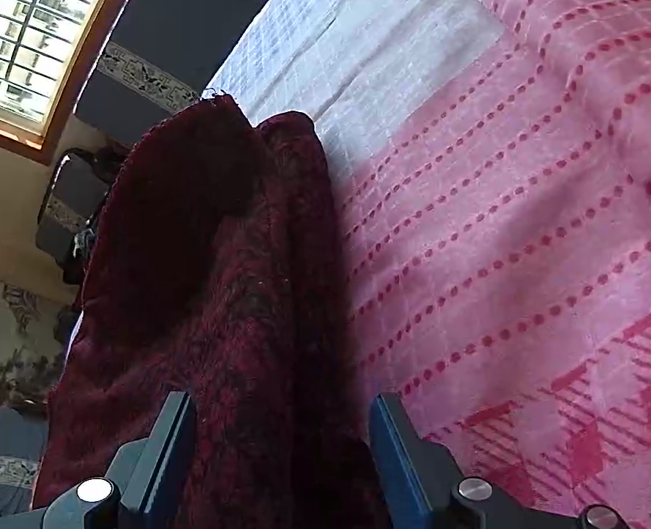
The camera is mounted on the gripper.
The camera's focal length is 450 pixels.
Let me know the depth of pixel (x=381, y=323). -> Estimated at 16.5 centimeters.
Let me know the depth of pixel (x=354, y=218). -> Estimated at 20.5 centimeters.
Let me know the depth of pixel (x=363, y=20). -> Estimated at 27.4 centimeters.
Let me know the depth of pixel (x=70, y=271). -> Estimated at 166.3 centimeters.
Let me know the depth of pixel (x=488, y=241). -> Estimated at 13.9 centimeters.
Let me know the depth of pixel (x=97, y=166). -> Estimated at 156.3 centimeters.
